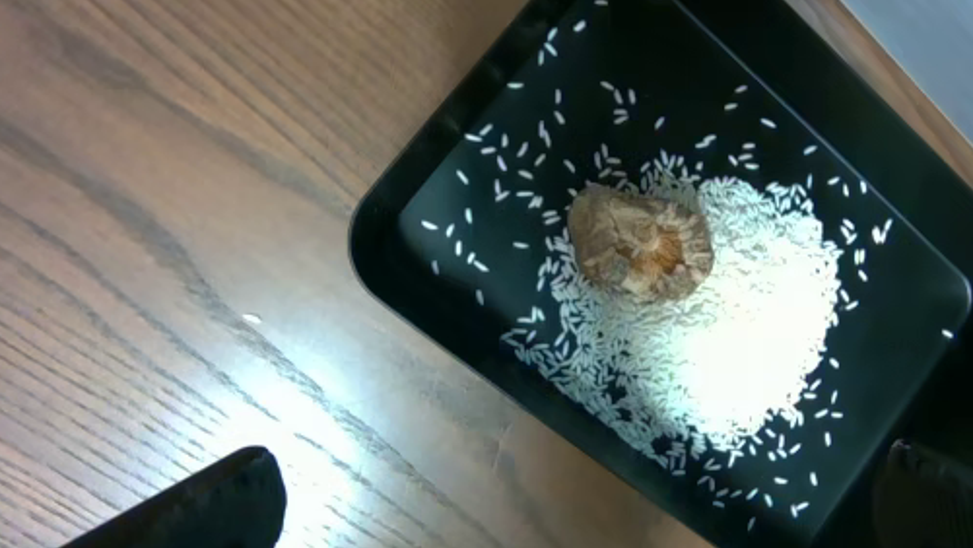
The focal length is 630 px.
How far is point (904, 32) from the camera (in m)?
0.288
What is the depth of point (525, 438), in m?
0.274
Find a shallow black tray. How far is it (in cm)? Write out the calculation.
Pixel: (704, 39)
Edges: (581, 448), (864, 84)
Apparent size = sqrt((864 - 581)^2 + (448 - 84)^2) = 461 px
Physical size ≈ 19.5 cm
Depth = focal length * physical size / apparent size = 630 * 19.5 / 461 = 26.6 cm
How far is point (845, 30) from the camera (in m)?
0.301
